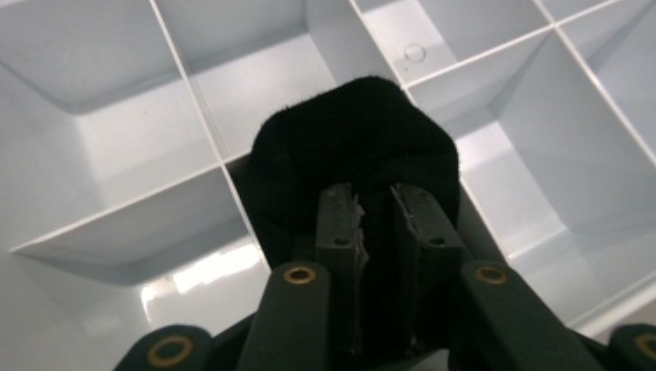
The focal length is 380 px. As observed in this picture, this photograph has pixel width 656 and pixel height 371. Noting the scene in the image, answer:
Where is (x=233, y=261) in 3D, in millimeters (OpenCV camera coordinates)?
(-38, 31, 154)

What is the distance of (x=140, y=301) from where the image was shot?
147mm

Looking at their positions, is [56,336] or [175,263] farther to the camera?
[175,263]

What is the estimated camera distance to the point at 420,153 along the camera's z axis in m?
0.09

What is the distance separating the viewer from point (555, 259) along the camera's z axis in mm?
154

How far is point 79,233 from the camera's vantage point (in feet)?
0.35

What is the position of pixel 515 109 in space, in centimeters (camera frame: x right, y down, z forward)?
(8.2, -3.3, 16.5)

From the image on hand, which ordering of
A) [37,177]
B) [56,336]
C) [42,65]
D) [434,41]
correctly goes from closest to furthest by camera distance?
[56,336]
[37,177]
[42,65]
[434,41]

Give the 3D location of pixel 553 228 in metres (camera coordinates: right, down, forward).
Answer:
(0.100, 0.019, 0.165)

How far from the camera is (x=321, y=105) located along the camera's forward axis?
0.287 feet

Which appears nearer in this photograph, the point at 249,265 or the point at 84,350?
the point at 84,350

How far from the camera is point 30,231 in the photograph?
0.11 meters

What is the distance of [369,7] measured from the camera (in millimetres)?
198

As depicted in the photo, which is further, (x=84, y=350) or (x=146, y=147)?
(x=146, y=147)

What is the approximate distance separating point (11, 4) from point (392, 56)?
0.15 m

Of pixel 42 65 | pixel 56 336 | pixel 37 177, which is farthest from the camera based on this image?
pixel 42 65

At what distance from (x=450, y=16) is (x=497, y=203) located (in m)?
0.09

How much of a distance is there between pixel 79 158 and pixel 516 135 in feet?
0.62

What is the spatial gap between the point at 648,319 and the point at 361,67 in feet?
0.53

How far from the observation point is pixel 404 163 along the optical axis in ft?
0.30

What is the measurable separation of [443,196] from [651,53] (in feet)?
0.47

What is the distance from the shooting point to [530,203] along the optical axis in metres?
0.17

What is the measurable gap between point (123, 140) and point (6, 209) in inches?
2.69
